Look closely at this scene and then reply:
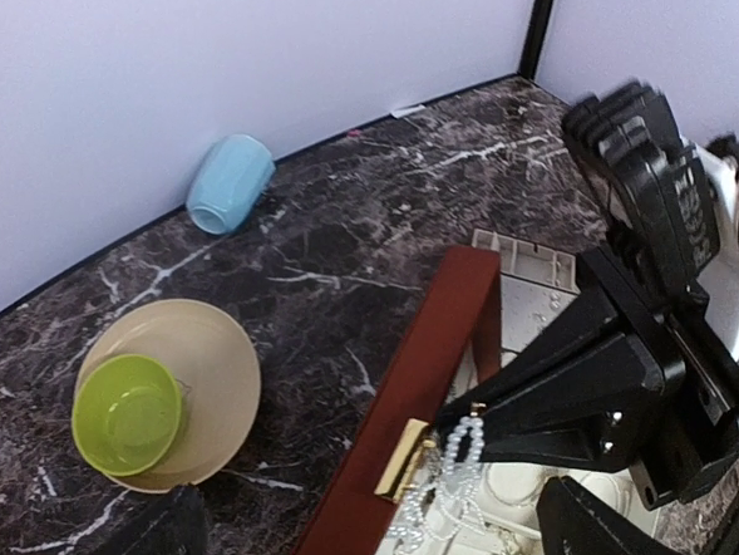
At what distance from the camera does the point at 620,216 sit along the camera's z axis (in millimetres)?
94

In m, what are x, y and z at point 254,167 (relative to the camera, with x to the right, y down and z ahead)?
(-0.138, -0.131, 0.491)

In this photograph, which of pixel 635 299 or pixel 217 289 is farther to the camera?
pixel 217 289

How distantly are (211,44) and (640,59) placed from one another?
710 mm

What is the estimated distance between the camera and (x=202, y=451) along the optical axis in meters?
0.346

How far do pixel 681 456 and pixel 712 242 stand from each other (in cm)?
7.9

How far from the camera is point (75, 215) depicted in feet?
1.488

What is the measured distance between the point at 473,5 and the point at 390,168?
349 mm

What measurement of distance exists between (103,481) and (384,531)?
0.339 m

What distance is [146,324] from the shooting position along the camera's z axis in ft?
1.357

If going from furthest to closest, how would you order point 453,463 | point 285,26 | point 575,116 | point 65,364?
point 285,26 > point 65,364 > point 453,463 > point 575,116

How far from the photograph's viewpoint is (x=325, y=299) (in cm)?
45.6

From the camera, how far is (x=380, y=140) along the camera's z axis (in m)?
0.626

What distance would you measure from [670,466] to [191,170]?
1.896 ft

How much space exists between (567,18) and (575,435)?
848mm

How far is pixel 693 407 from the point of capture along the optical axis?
0.369 feet

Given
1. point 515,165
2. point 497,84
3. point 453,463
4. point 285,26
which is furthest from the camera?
point 497,84

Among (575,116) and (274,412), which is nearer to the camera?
(575,116)

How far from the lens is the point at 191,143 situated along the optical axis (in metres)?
0.504

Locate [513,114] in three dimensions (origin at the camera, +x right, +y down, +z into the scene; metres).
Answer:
(0.251, -0.282, 0.684)

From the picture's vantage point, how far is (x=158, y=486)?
0.309 m

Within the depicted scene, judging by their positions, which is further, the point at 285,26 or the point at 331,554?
the point at 285,26

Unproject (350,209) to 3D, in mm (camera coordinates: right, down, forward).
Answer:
(-24, -86, 535)
